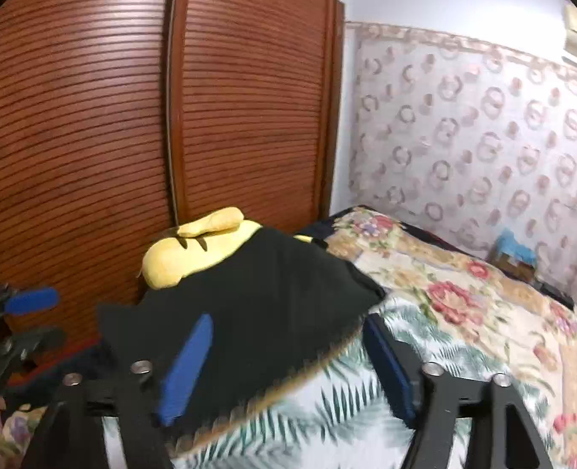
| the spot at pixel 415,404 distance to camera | 62 mm |
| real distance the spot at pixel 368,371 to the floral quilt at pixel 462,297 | 777 mm |
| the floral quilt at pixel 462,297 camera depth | 819 mm |
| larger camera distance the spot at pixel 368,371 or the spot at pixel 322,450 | the spot at pixel 368,371 |
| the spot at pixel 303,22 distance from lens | 775 mm |
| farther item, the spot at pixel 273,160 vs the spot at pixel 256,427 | the spot at pixel 273,160 |
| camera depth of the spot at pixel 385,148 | 1825 mm |
